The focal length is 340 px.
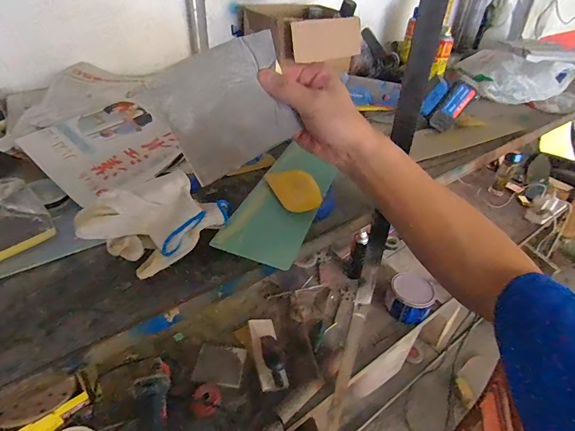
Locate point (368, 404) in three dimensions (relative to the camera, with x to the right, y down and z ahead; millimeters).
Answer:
(321, 751, 1369)

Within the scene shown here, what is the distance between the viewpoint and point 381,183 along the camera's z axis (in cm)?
34.5

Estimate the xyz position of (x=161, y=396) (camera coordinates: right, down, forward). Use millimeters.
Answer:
(-282, 404, 768)

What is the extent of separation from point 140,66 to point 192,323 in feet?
2.167

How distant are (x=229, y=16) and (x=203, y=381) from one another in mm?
874

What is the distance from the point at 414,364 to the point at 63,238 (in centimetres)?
140.4

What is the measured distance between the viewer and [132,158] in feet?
1.744

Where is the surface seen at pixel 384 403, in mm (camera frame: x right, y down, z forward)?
(388, 754, 1379)

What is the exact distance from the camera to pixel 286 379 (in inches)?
33.69

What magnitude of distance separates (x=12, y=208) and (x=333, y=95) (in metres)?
0.374

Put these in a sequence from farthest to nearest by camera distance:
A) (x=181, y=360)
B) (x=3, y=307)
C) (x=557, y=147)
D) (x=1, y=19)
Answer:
(x=557, y=147) > (x=181, y=360) > (x=1, y=19) > (x=3, y=307)

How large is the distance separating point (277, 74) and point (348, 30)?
0.558 meters

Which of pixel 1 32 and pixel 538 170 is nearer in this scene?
pixel 1 32

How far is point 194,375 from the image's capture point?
2.737 feet

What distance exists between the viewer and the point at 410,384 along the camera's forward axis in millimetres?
1408

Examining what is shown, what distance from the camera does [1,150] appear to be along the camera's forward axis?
50.6 centimetres

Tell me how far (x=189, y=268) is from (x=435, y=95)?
619 mm

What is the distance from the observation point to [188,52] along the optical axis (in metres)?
0.826

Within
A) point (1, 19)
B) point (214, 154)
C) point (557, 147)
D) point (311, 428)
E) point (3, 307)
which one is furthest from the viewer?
point (557, 147)

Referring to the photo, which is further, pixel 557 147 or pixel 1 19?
pixel 557 147

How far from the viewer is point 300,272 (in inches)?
43.69

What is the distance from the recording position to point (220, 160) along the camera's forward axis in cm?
30.7

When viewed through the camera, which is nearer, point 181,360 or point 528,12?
point 181,360
